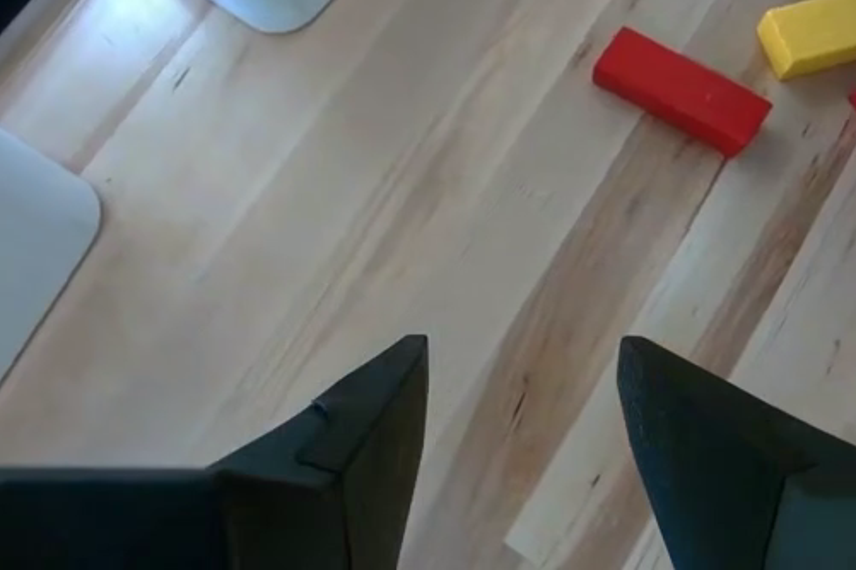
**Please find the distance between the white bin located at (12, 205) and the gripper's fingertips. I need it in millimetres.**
230 millimetres

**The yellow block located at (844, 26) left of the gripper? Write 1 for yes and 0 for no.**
0

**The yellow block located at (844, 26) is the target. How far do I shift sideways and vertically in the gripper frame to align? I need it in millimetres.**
right 149 millimetres and up 73 millimetres

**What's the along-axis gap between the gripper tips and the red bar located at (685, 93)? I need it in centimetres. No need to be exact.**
16 centimetres

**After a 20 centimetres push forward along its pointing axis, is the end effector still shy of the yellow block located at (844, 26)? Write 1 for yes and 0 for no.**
0

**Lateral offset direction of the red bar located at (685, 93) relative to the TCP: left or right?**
right

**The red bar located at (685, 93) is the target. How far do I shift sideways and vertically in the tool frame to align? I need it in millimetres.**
right 79 millimetres and up 45 millimetres

